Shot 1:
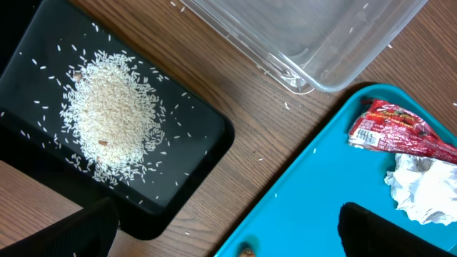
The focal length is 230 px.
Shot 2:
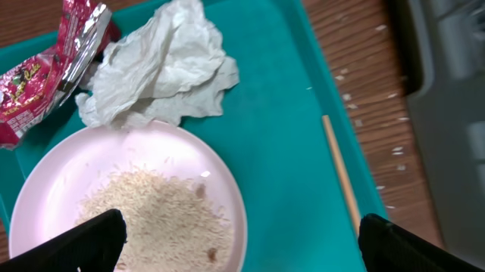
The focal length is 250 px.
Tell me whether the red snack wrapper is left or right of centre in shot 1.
Right.
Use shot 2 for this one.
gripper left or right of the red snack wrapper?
Right.
